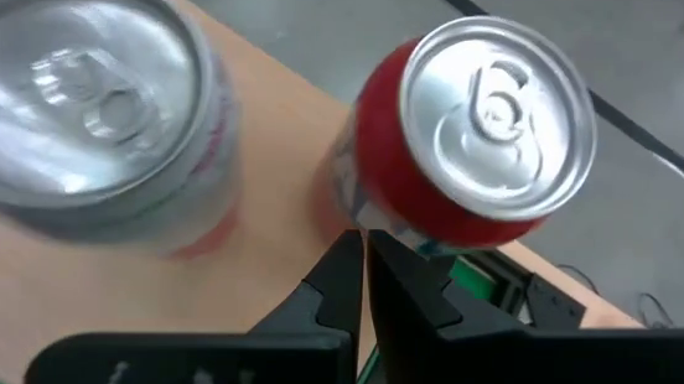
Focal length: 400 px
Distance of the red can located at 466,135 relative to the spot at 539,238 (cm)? ~142.5 centimeters
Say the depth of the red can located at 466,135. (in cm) ~9.2 centimeters
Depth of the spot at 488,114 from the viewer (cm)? ~9.3 centimeters
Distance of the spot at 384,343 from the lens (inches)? ~3.5 inches
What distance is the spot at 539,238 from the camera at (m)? ~1.357 meters
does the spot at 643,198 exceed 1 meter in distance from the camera yep
